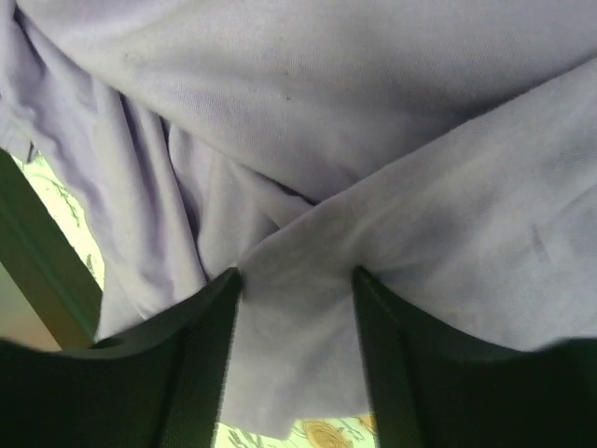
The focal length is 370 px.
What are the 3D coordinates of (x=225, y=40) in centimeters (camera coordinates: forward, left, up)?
(12.4, 2.5, 6.4)

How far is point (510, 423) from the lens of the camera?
0.141 feet

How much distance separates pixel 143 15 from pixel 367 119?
0.093 meters

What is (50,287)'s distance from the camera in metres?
0.301

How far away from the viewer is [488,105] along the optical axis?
11.1 cm

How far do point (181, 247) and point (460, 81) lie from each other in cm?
13.7

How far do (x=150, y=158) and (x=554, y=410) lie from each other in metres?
0.171

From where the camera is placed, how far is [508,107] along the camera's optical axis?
0.103 meters

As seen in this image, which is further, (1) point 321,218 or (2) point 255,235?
(2) point 255,235

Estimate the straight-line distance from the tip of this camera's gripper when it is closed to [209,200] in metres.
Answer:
0.053

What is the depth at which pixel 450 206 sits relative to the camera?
119 mm

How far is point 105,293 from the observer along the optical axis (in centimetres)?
22.2

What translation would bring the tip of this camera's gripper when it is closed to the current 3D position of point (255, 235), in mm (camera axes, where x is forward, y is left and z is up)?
(7, 17, 16)

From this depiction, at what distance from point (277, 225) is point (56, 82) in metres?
0.142

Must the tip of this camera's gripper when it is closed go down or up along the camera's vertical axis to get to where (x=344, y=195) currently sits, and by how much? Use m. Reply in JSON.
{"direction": "up", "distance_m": 0.030}

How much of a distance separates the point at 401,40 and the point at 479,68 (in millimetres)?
25

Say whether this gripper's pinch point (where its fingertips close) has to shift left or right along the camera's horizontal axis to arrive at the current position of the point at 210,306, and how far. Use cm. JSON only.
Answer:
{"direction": "left", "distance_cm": 2.3}

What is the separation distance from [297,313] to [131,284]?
0.093 m

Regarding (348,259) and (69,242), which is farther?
(69,242)

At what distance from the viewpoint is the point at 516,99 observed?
0.103 meters

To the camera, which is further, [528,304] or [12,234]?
[12,234]

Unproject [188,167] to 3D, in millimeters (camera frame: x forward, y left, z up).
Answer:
(173, 52, 29)

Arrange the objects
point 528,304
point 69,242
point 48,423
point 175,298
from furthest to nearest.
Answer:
point 69,242 > point 175,298 > point 528,304 > point 48,423

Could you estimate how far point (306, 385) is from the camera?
0.173 meters

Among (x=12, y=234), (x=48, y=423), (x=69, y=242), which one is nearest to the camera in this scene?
(x=48, y=423)

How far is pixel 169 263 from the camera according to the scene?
0.187 m

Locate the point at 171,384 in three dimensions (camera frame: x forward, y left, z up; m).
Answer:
(0.069, 0.024, -0.029)
